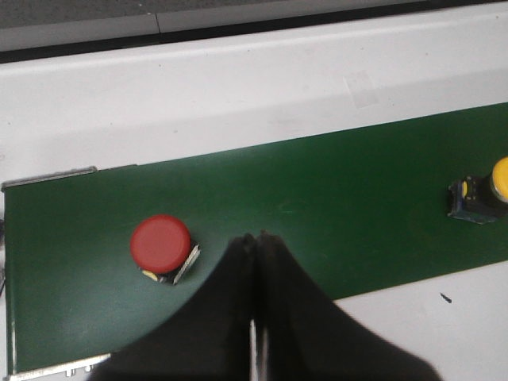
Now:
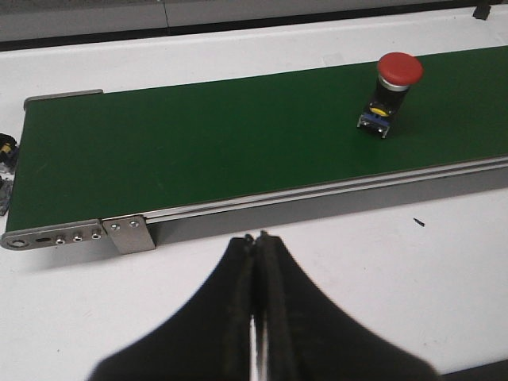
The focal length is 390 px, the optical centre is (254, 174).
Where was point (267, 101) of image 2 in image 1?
[292, 177]
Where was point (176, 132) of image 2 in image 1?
[189, 226]
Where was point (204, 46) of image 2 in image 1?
[206, 60]
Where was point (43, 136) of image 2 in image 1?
[30, 238]
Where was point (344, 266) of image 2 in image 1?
hidden
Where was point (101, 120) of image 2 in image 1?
[98, 212]
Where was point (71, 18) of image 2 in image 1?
[39, 33]
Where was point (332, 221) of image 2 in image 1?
[357, 299]
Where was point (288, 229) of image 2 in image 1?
hidden
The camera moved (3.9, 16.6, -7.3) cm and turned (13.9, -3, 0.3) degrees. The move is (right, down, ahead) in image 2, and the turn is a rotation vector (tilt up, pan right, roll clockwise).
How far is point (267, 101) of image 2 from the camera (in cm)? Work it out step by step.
Same point in image 1: (292, 177)
Lens distortion: small
Without the rotation = (292, 177) rotated by (-13.9, 3, -0.3) degrees = (315, 274)
Parallax in y = 274 - 101 = 173 px
Pixels from centre = 274 - 174 = 100 px
Depth = (focal length * move down - pixels from centre * move ahead) / parallax = (390 * 16.6 - 100 * (-7.3)) / 173 = (6474 - (-730)) / 173 = 7204 / 173 = 41.6 cm
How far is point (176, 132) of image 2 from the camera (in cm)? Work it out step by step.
Same point in image 1: (189, 226)
Lens distortion: small
Without the rotation = (189, 226) rotated by (-13.9, 3, -0.3) degrees = (207, 327)
Parallax in y = 327 - 132 = 195 px
Pixels from centre = 327 - 174 = 153 px
Depth = (focal length * move down - pixels from centre * move ahead) / parallax = (390 * 16.6 - 153 * (-7.3)) / 195 = (6474 - (-1116.9)) / 195 = 7590.9 / 195 = 38.9 cm
